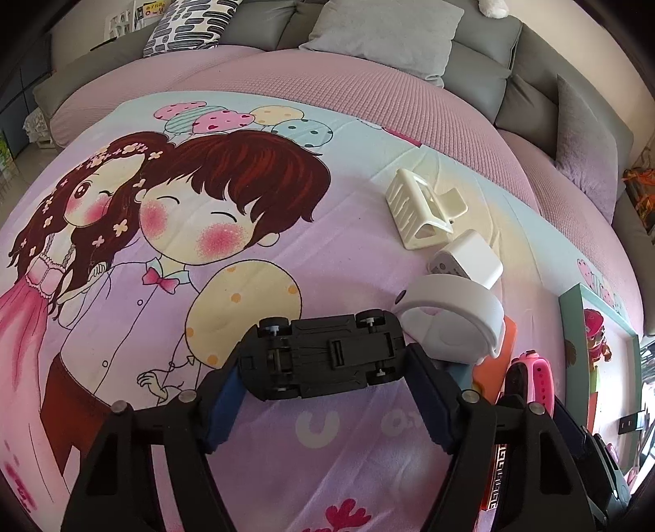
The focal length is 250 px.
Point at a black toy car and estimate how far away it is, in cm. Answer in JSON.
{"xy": [328, 357], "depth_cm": 10.2}
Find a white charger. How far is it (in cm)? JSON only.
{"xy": [467, 262], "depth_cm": 13.9}
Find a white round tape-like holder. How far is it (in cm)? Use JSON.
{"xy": [455, 323], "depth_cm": 11.3}
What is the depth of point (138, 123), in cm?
18.7
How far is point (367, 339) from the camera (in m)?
0.107
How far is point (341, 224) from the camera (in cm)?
16.2
